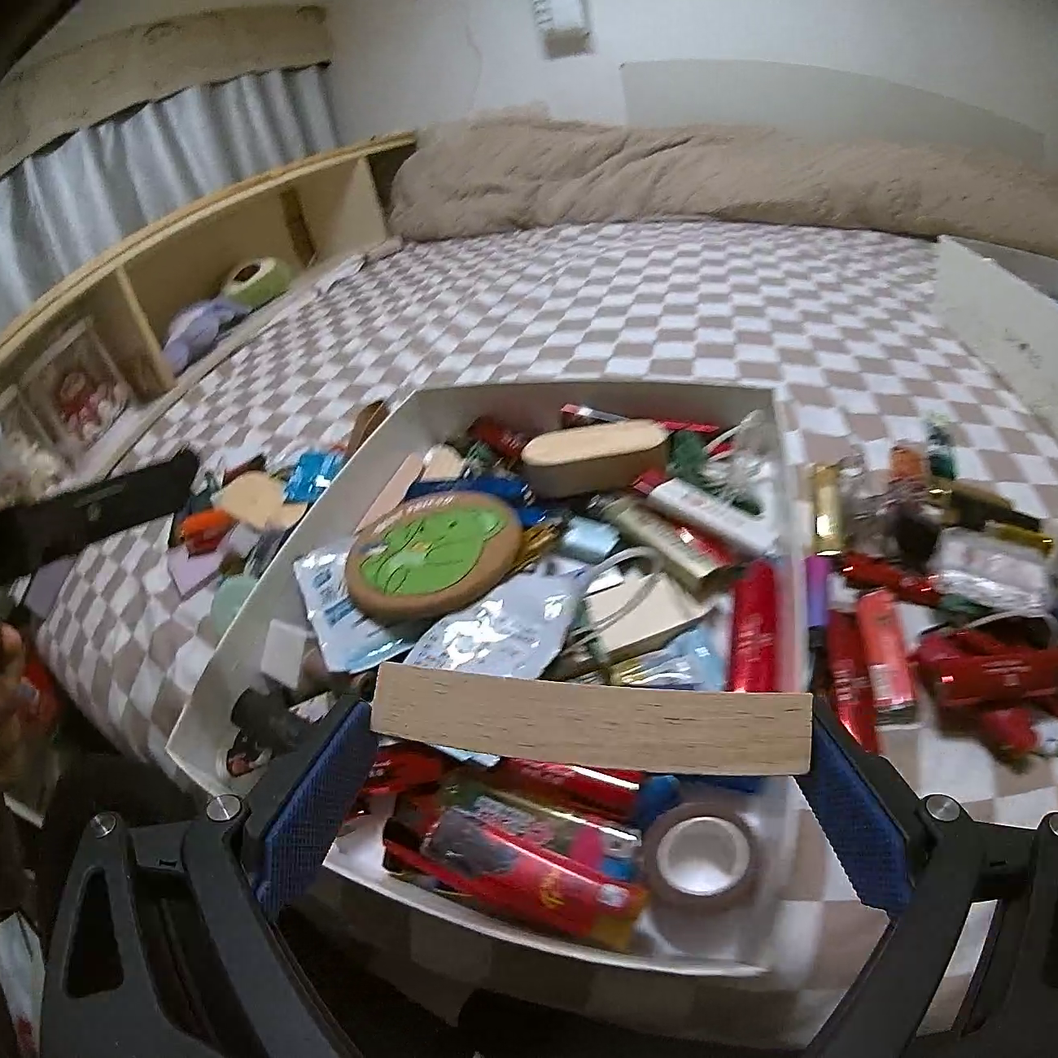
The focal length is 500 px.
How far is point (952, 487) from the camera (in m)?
0.259
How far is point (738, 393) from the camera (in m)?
0.301
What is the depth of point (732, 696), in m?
0.097
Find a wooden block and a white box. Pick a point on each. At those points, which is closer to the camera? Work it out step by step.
Wooden block: pixel (697, 732), depth: about 9.5 cm
White box: pixel (724, 946), depth: about 13.8 cm
Depths: 9.5 < 13.8
Answer: wooden block
